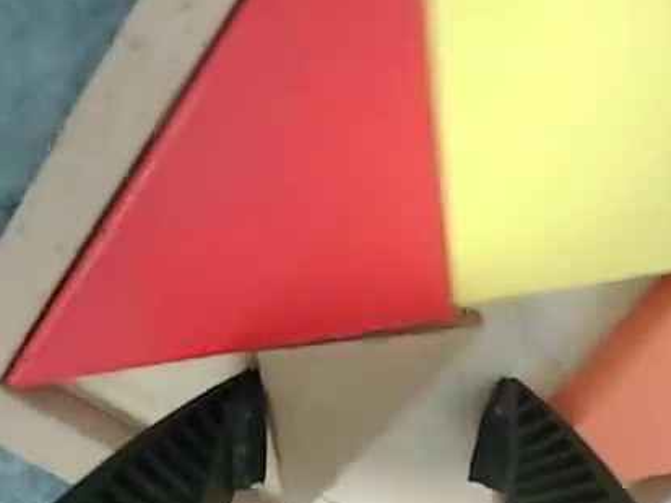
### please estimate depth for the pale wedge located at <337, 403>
11.8 cm.

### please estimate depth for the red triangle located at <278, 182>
10.2 cm.

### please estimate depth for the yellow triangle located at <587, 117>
10.3 cm.

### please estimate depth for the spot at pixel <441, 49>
9.8 cm.

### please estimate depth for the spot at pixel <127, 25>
9.2 cm.

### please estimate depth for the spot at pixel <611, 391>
12.0 cm.

